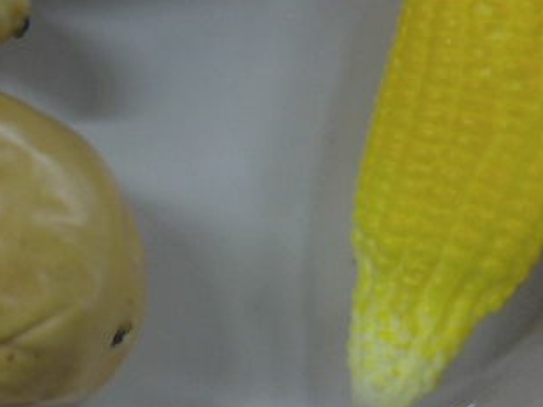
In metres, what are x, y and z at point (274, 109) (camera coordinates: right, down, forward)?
(0.001, -0.023, 0.197)

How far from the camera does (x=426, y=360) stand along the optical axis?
0.17m

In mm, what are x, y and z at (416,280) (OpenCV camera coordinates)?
(28, 15, 167)

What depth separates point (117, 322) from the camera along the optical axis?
0.469ft

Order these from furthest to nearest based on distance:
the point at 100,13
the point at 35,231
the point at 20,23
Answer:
the point at 100,13 → the point at 20,23 → the point at 35,231

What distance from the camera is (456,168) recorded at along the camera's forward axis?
164 mm

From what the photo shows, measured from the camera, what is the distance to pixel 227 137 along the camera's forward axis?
0.19 meters

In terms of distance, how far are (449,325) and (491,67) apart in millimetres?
53

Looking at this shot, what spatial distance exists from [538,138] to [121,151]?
0.09 m

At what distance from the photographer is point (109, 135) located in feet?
0.62

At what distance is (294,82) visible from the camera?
0.650 feet

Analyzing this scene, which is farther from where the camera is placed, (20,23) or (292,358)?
(292,358)

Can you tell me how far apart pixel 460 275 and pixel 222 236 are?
55mm

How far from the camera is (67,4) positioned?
19.0cm

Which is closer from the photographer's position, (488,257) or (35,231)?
(35,231)

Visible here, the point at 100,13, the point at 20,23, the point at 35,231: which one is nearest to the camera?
the point at 35,231

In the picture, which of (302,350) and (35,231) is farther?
(302,350)

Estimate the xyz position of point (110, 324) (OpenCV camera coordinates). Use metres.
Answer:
(-0.028, 0.021, 0.141)

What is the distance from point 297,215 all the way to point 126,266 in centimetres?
6.2

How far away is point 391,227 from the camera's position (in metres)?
0.17

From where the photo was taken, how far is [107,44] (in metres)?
0.19

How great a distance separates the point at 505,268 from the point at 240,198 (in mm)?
61

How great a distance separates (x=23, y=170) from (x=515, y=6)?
0.326 ft
